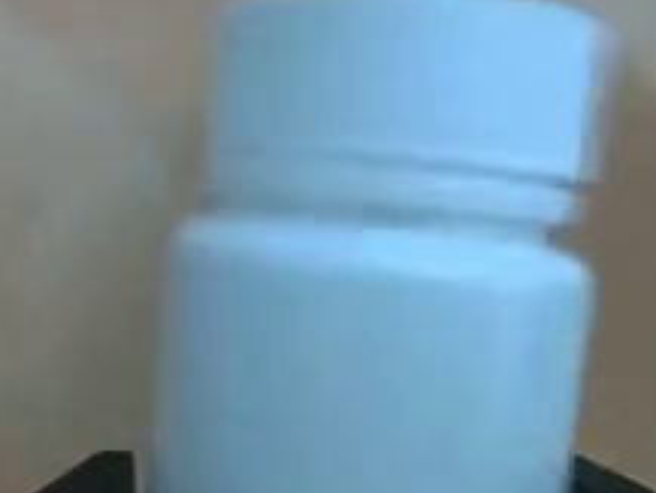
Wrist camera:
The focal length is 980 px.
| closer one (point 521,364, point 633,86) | point 521,364 |
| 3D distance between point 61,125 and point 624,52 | 68 mm |
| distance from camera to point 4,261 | 120 mm |
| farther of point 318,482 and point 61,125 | point 61,125 |
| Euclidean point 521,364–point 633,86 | 49 mm |
